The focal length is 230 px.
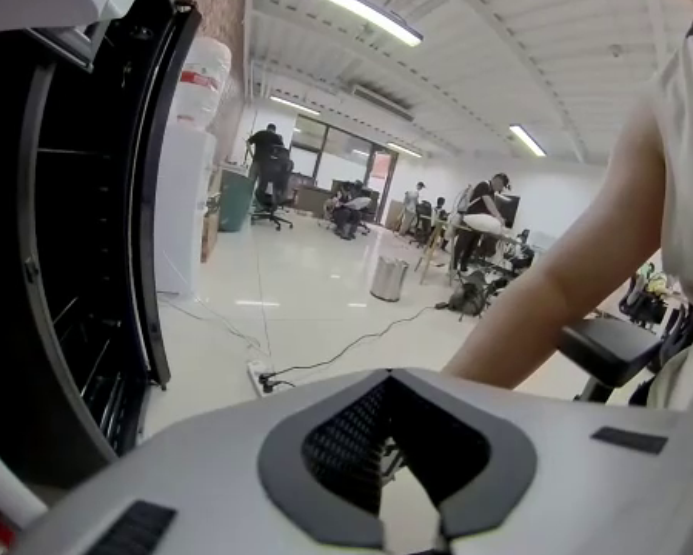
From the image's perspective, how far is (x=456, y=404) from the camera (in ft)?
0.230

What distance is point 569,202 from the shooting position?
2.627 meters

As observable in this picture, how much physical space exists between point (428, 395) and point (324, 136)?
14.381 feet

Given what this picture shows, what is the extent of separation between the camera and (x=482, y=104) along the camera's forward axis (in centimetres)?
231.6

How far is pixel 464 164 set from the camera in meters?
3.612

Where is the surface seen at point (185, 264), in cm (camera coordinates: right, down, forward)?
(-77.8, -4.9, 102.6)

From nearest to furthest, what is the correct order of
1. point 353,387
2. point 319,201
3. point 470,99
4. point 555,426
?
point 555,426 < point 353,387 < point 470,99 < point 319,201

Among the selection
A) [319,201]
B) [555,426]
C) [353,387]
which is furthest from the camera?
[319,201]

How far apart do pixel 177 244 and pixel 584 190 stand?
16.484ft

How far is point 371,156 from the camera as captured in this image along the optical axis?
3.716 meters

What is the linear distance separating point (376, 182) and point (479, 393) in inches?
161.61

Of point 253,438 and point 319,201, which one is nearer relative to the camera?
point 253,438

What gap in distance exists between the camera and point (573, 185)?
8.357 feet

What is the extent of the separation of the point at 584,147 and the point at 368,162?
3.662 meters

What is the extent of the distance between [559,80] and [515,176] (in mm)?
1973

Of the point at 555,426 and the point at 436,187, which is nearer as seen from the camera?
the point at 555,426

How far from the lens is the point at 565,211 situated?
267.5 cm

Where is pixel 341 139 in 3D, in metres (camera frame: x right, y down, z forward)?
(-0.146, -2.415, 3.660)

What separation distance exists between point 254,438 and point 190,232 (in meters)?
1.179

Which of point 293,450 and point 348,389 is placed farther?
point 348,389

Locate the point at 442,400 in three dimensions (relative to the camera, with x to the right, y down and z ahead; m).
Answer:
(0.033, 0.045, 0.075)

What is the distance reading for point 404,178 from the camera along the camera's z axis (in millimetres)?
4068

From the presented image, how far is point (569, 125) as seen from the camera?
1865 millimetres
